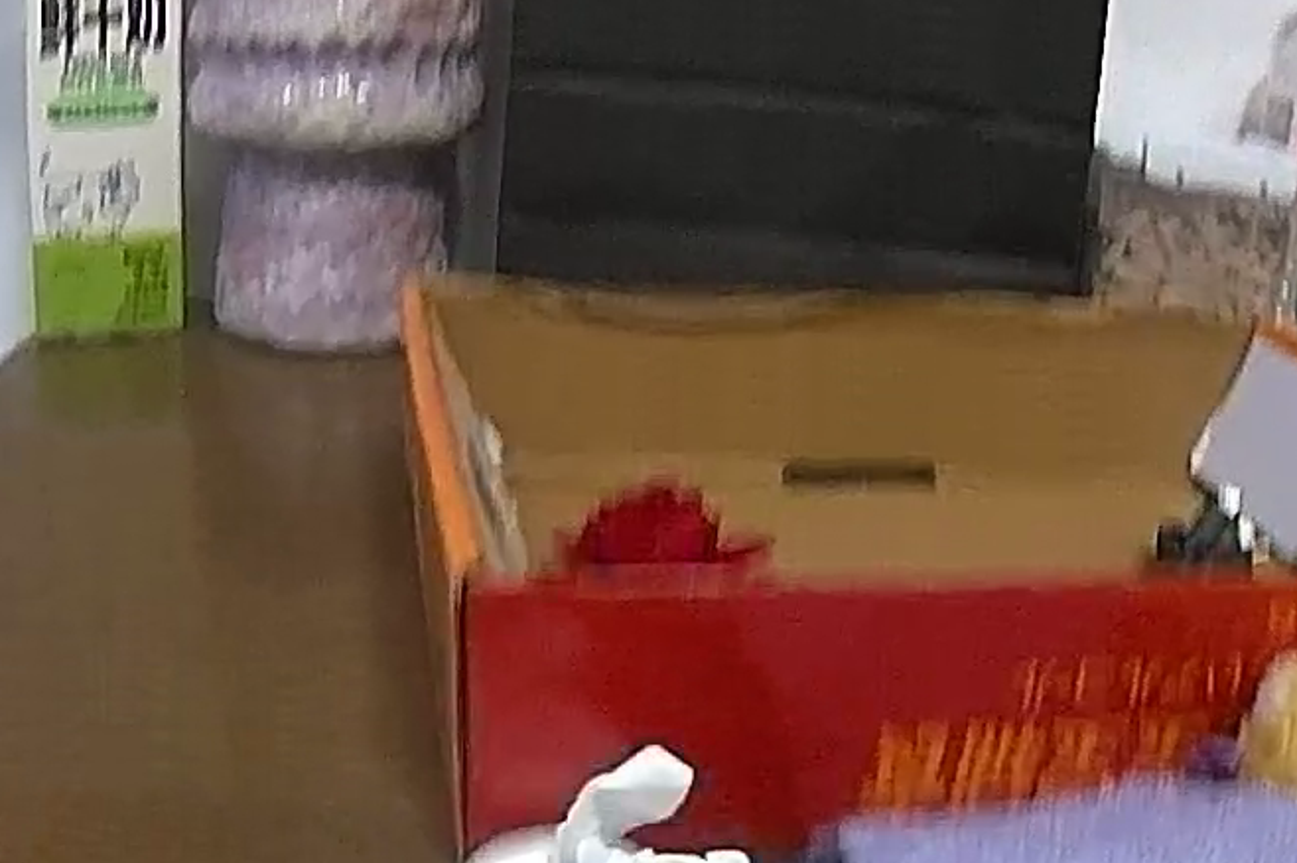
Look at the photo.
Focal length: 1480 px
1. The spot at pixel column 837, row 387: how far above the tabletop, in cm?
3.7 cm
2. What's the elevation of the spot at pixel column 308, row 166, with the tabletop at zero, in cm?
8.5 cm
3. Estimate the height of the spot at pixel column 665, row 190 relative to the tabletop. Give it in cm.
8.0 cm
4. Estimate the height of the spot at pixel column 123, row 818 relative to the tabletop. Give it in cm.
0.0 cm
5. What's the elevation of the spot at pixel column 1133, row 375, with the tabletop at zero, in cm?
4.6 cm
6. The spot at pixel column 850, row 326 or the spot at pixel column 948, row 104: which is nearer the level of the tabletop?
the spot at pixel column 850, row 326
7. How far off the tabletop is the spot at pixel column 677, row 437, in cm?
1.8 cm
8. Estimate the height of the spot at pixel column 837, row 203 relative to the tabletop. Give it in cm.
8.0 cm
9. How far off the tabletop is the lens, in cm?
19.5 cm
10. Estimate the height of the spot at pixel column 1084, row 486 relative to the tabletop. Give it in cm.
0.0 cm
